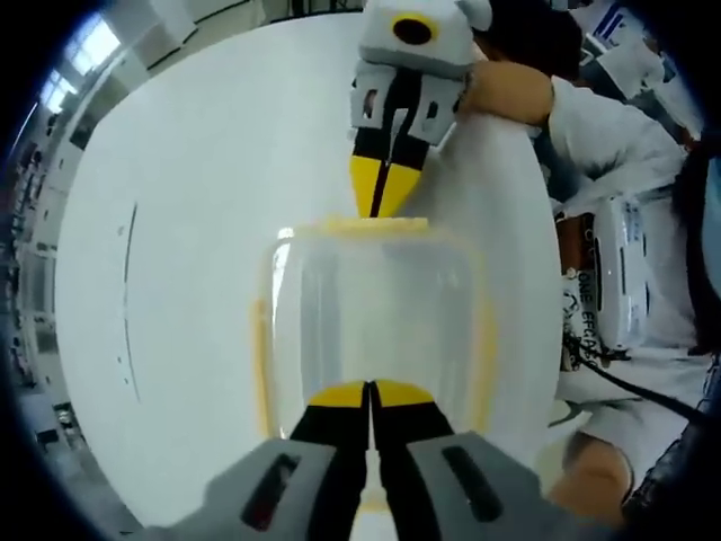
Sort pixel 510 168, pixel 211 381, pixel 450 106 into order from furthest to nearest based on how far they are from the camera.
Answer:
pixel 510 168 → pixel 211 381 → pixel 450 106

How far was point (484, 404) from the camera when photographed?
19.2cm

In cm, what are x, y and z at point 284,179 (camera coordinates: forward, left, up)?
(21.9, 8.3, 9.2)

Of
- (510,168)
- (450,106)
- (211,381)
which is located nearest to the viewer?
(450,106)

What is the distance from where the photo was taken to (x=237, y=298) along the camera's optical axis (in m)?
0.205

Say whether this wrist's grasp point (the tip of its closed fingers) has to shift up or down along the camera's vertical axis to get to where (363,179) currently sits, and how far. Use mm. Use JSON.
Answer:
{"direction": "up", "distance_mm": 110}

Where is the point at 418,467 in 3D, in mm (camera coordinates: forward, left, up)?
(43, -13, -50)

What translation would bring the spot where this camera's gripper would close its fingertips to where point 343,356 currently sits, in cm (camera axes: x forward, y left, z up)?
(7.4, 1.8, -2.6)

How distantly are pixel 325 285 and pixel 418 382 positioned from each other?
0.402 ft

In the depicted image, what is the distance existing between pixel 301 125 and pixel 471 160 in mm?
195

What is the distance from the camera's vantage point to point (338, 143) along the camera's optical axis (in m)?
0.224

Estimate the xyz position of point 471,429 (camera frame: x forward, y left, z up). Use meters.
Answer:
(0.188, -0.109, -0.166)

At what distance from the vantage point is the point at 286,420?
190mm

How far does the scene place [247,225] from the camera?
213 mm

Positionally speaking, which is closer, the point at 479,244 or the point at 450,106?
the point at 450,106

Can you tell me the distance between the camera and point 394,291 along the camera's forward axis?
0.206 meters

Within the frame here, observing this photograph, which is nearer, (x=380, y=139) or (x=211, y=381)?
(x=380, y=139)

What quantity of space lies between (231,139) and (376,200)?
222mm

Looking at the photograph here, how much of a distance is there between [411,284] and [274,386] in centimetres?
16.1

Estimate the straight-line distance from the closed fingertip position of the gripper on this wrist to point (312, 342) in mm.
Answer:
89

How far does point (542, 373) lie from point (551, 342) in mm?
37

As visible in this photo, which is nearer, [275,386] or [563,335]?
[275,386]

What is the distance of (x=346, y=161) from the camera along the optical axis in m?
0.221

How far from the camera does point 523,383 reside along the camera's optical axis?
0.193 m

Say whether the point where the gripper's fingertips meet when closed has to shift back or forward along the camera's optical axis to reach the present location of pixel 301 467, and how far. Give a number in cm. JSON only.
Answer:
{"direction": "back", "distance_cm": 8.0}

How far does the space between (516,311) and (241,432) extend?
318 millimetres

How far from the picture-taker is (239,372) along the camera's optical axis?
0.196m
